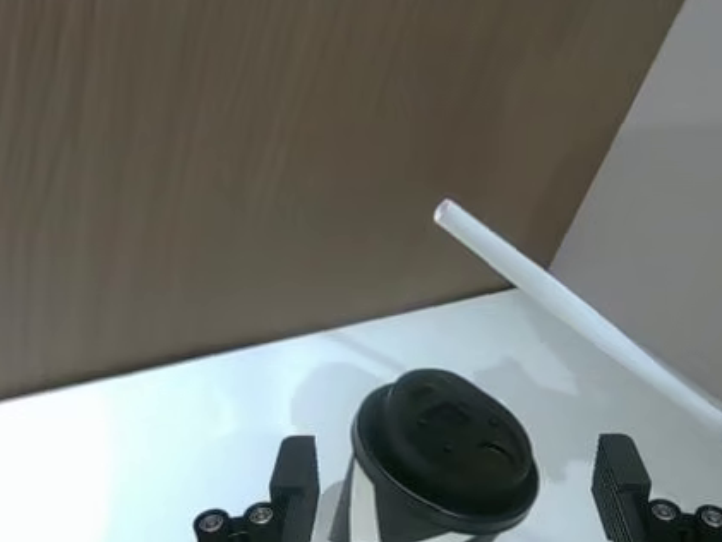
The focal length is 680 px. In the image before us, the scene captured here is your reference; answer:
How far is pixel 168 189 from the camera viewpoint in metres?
0.369

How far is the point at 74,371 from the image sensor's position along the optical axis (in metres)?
0.394

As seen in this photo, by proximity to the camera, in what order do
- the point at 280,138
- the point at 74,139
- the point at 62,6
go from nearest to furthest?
the point at 62,6 → the point at 74,139 → the point at 280,138

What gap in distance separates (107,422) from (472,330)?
331 millimetres

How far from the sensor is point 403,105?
458mm

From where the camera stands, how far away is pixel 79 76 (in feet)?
1.005

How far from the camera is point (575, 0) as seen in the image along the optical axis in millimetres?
520

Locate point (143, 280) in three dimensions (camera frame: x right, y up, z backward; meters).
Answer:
(-0.120, -0.006, -0.391)

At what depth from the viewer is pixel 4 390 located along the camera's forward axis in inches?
14.50

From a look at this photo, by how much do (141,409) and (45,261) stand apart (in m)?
0.095

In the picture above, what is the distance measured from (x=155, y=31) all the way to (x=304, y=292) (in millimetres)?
223

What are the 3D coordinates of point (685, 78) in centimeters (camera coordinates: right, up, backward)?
(31.6, 18.9, -64.1)

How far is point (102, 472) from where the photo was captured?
335 mm

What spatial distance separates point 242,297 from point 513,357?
9.85 inches

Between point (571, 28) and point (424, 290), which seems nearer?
point (571, 28)

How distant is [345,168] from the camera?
1.492 ft

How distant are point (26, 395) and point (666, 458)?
463 mm

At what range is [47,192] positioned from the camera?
325 mm

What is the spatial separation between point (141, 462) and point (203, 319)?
0.114 meters

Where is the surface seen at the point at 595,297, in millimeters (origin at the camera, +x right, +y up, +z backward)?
(264, -30, -736)

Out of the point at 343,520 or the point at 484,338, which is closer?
the point at 343,520

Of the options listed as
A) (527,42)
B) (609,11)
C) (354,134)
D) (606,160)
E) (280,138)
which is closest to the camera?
(280,138)

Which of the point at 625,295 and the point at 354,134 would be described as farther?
the point at 625,295
